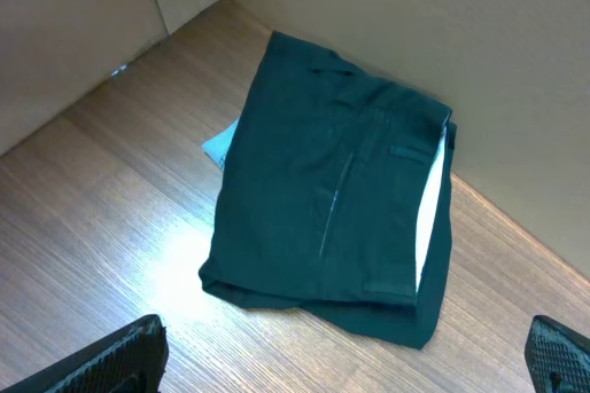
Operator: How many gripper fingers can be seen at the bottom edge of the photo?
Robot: Two
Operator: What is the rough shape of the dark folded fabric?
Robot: Roughly rectangular
Operator: Which is closer to the manipulator's fingertips, the pale blue scrap at (217, 146) or the spot at (327, 190)?
Robot: spot at (327, 190)
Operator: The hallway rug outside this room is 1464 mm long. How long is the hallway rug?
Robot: 1464 mm
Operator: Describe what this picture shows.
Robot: A dark green folded piece of clothing or cloth lies on a wood-grain surface beside plain beige panels, with a bit of light blue and a strip of white showing at its sides.
